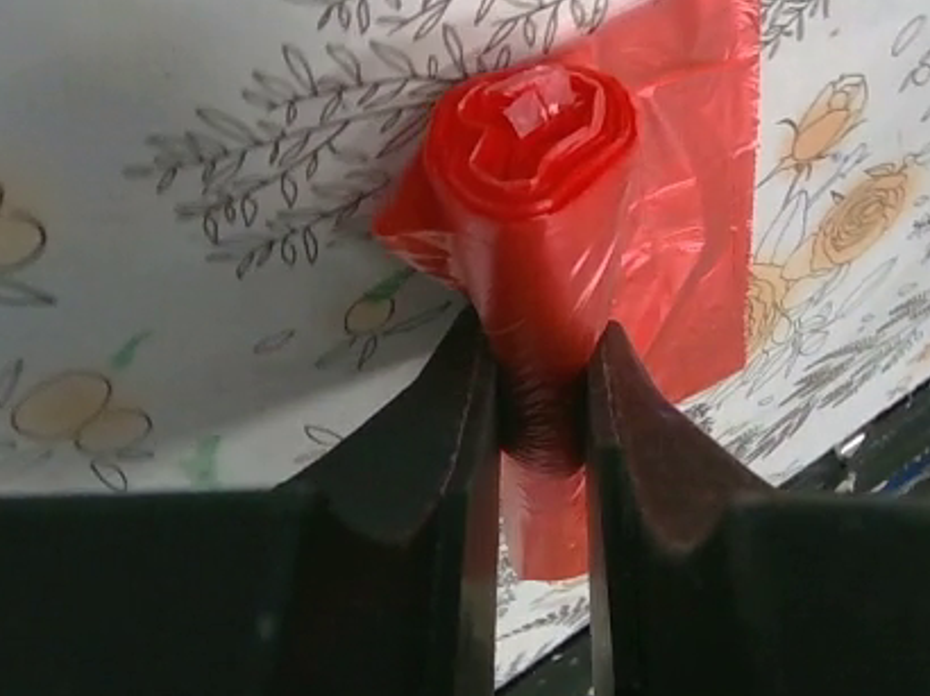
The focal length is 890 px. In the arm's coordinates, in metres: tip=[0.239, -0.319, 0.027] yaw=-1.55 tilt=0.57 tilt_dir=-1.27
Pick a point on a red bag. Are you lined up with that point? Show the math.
Red bag: pixel (575, 193)
Going straight down, the gripper lands at: (521, 302)
Error right in the picture ≈ -0.006 m, after correcting for the viewing angle (in raw pixels, the point is right of the landing spot)
Error up in the picture ≈ 0.045 m
Picture right, in the arm's axes = (cos(yaw), sin(yaw)) = (cos(-1.55), sin(-1.55)) = (0.021, -1.000)
Picture up, in the arm's axes = (-sin(yaw), cos(yaw)) = (1.000, 0.021)
Move = error right × picture right + error up × picture up = -0.006 × (0.021, -1.000) + 0.045 × (1.000, 0.021) = (0.045, 0.007) m
Goal = tip + move = (0.239, -0.319) + (0.045, 0.007) = (0.284, -0.312) m
Length of the move = √(0.045² + 0.007²) = 0.046 m
Lined up (within 0.02 m)? 0.046 ≥ 0.02, so no
